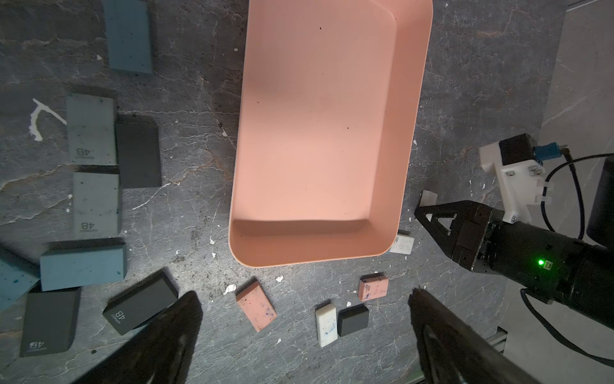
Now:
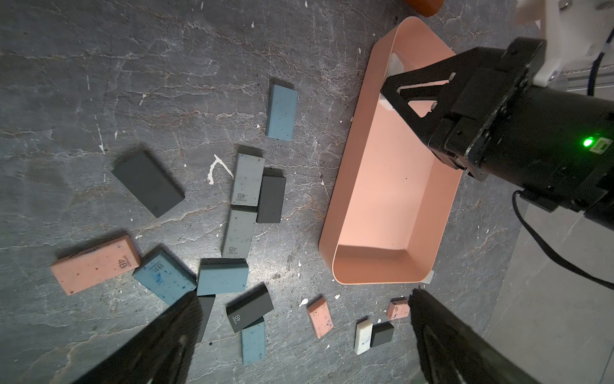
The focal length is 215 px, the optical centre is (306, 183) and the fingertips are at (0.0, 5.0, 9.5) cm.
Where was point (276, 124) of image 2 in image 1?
[119, 49]
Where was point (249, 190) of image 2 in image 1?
[95, 143]
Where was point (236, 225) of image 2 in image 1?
[86, 193]
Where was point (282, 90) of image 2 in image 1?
[118, 2]
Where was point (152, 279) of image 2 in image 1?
out of view
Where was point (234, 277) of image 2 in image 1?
[101, 263]
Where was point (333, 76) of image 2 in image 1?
out of view
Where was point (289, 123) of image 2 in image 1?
[142, 48]
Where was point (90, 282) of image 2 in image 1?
out of view
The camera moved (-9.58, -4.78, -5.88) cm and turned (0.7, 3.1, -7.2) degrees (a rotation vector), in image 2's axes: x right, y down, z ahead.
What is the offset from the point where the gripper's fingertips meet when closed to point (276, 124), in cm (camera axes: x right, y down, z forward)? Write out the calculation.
In image 1: (119, 49)
Lens distortion: small
With the camera's turn undone = (119, 49) rotated by (-0.7, -3.1, 7.2) degrees = (119, 22)
Parallax in x = 119 - 276 = -157 px
Pixels from centre = 119 - 306 = -187 px
Depth = (focal length × move right - pixels from centre × move ahead) / parallax = (215 × (-9.58) - (-187) × (-5.88)) / (-157) = (-2059.7 - 1099.56) / (-157) = -3159.26 / (-157) = 20.1 cm
Right of the camera ≈ -2.7 cm
Down from the camera ≈ -5.2 cm
Offset = (right, down, depth) - fingertips = (-2.7, -5.2, 20.1) - (0.0, 5.0, 9.5) = (-2.7, -10.2, 10.6) cm
If I closed now, would that point be between the fingertips? no
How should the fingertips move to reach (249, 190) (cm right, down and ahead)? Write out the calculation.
In image 1: (95, 143)
Lens distortion: small
With the camera's turn undone = (95, 143) rotated by (-0.7, -3.1, 7.2) degrees = (79, 115)
Parallax in x = 79 - 249 = -170 px
Pixels from centre = 79 - 306 = -227 px
Depth = (focal length × move right - pixels from centre × move ahead) / parallax = (215 × (-9.58) - (-227) × (-5.88)) / (-170) = (-2059.7 - 1334.76) / (-170) = -3394.46 / (-170) = 20.0 cm
Right of the camera ≈ -5.3 cm
Down from the camera ≈ 0.5 cm
Offset = (right, down, depth) - fingertips = (-5.3, 0.5, 20.0) - (0.0, 5.0, 9.5) = (-5.3, -4.5, 10.5) cm
If I closed now, would that point be between the fingertips? no
